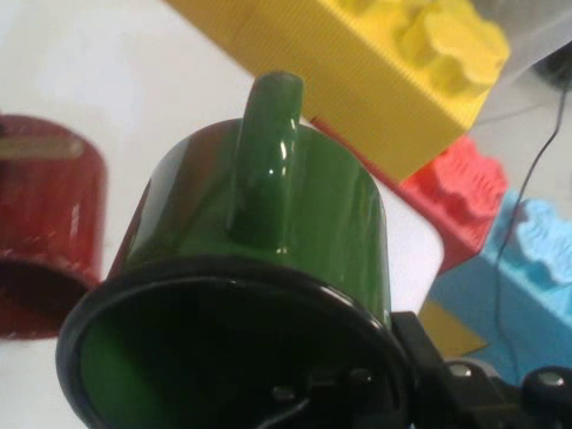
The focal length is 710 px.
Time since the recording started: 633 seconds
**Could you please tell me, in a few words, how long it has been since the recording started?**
633 seconds

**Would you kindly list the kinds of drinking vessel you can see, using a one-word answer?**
Mugs

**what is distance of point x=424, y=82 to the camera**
Roughly 877 mm from the viewpoint.

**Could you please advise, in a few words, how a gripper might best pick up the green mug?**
Grasp it by the handle or rim

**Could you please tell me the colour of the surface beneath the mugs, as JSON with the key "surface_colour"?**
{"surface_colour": "white"}

